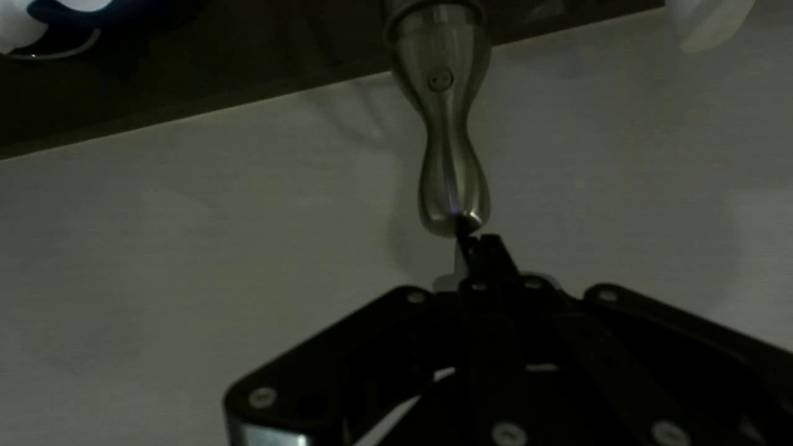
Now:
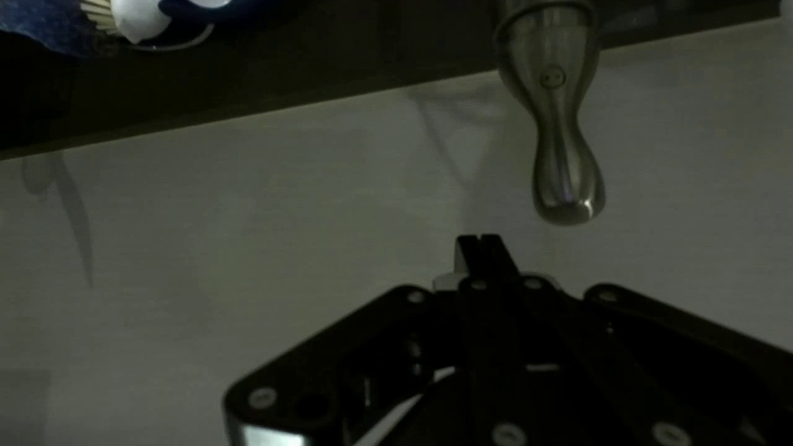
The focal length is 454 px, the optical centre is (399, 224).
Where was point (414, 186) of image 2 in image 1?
[332, 192]
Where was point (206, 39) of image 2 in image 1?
[94, 45]
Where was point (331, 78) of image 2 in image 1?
[237, 82]
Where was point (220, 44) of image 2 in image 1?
[112, 50]
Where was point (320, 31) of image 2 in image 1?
[221, 32]
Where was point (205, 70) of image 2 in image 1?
[99, 78]
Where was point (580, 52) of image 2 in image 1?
[469, 51]
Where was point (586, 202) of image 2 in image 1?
[471, 213]
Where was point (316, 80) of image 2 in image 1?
[221, 85]
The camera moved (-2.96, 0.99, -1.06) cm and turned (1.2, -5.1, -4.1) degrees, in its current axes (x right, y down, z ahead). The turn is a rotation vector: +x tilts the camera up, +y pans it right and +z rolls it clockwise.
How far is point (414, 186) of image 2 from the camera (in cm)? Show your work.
Match in image 1: (332, 192)
Lens distortion: small
Corrected for the turn = (332, 192) rotated by (-1.2, 5.1, 4.1) degrees = (375, 199)
Parallax in x = 375 − 414 = -39 px
Pixels from centre = 375 − 399 = -24 px
Depth = (focal length × move right − pixels from centre × move ahead) / parallax = (454 × (-2.96) − (-24) × (-1.06)) / (-39) = (-1343.84 − 25.44) / (-39) = -1369.28 / (-39) = 35.1 cm
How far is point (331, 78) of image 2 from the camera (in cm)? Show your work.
Match in image 1: (237, 82)
Lens distortion: small
Corrected for the turn = (237, 82) rotated by (-1.2, 5.1, 4.1) degrees = (292, 86)
Parallax in x = 292 − 331 = -39 px
Pixels from centre = 292 − 399 = -107 px
Depth = (focal length × move right − pixels from centre × move ahead) / parallax = (454 × (-2.96) − (-107) × (-1.06)) / (-39) = (-1343.84 − 113.42) / (-39) = -1457.26 / (-39) = 37.4 cm
